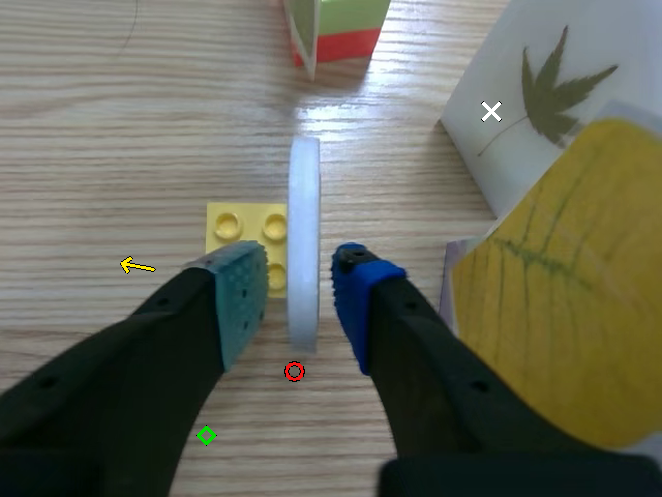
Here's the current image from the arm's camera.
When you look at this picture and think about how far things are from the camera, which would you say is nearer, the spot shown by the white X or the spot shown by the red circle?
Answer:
The spot shown by the white X
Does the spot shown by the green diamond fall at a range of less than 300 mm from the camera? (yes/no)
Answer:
Yes
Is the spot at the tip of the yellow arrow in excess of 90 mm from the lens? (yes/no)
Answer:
Yes
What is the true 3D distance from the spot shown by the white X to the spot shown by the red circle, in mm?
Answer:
119 mm
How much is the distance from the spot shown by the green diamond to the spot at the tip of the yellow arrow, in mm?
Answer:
73 mm
